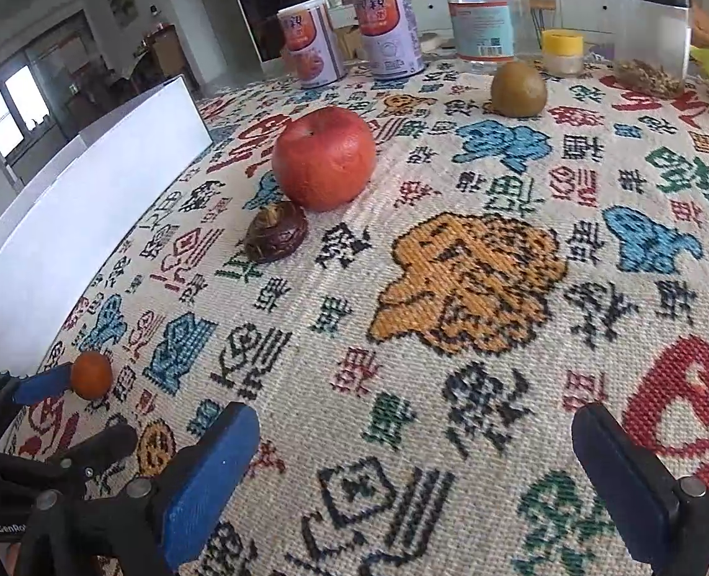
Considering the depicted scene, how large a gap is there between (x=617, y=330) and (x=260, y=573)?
0.175 metres

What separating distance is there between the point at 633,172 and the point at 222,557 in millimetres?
305

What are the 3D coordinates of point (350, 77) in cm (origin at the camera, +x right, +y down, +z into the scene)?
(-1.4, -27.7, 45.0)

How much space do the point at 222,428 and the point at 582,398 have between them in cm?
12.4

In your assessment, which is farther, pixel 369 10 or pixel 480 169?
pixel 369 10

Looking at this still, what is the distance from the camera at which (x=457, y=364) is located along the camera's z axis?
0.149 meters

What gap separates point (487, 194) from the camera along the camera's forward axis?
211 mm

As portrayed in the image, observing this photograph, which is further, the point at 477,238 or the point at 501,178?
the point at 501,178

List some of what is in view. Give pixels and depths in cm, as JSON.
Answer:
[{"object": "orange", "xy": [92, 375], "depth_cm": 19.1}, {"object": "jars", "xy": [486, 18], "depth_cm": 29.6}]

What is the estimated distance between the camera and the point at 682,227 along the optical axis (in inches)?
5.91

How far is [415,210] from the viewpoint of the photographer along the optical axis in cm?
22.0

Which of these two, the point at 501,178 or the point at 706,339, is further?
the point at 501,178

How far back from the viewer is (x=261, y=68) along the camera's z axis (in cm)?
312.2

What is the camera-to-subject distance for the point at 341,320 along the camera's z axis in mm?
184

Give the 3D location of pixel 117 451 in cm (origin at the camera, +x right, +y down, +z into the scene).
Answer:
(-12.8, 8.2, 15.9)

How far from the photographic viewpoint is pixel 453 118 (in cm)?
28.9

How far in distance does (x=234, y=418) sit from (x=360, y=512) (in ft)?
0.201

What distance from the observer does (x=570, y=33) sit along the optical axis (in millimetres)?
283
